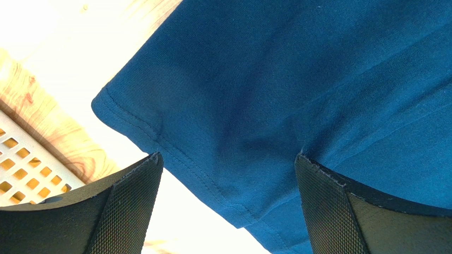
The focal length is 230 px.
Assuming the fingertips can cover 40 cm in a straight line, is the white perforated basket at column 36, row 178 close enough for them to reach? Format: JSON
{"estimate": true}

Which side is the navy cloth at column 262, row 79 on compared to the white perforated basket at column 36, row 178 in the image, right or left? Format: JSON
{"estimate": "right"}

Given the navy cloth at column 262, row 79, is the white perforated basket at column 36, row 178 down or up from it in the picture? Format: JSON
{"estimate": "down"}

